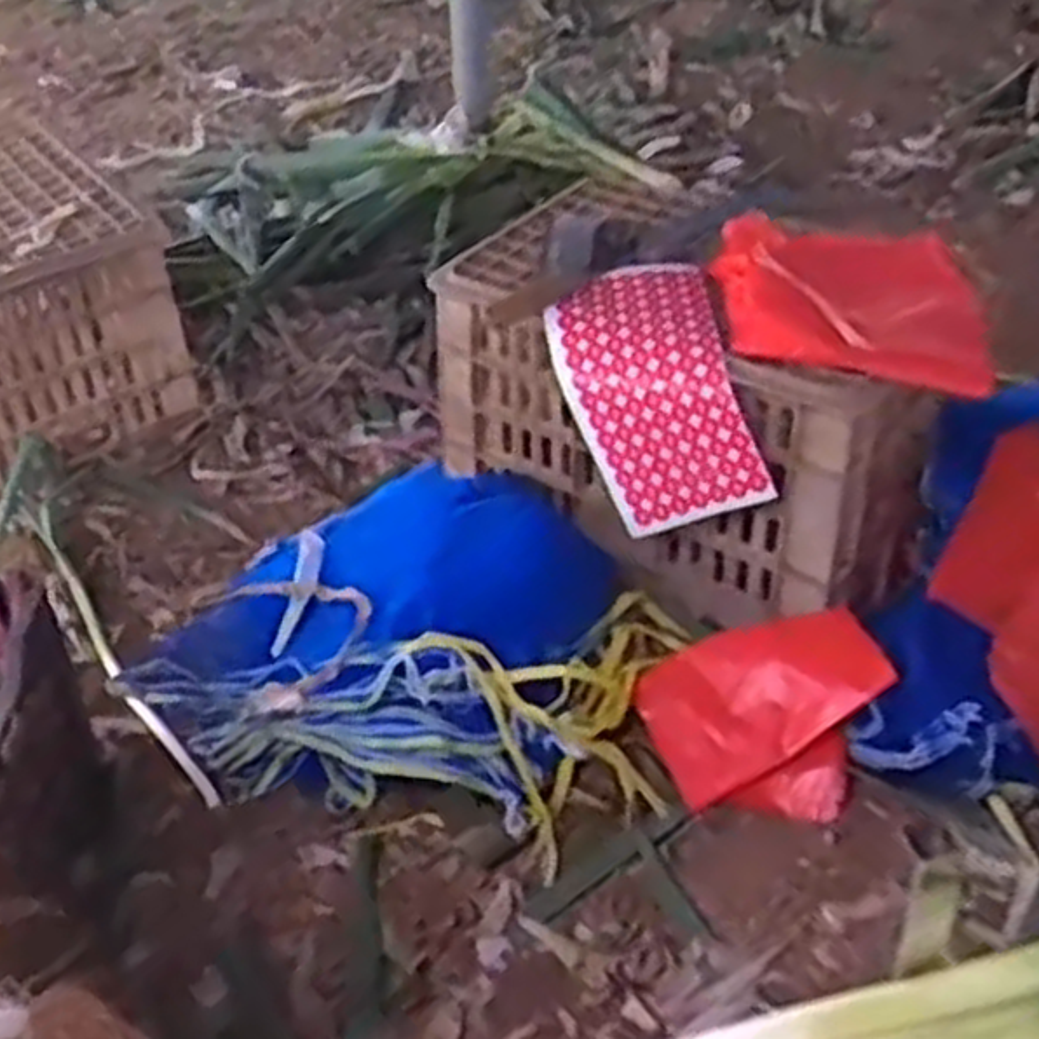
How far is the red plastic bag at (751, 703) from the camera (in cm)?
119.7
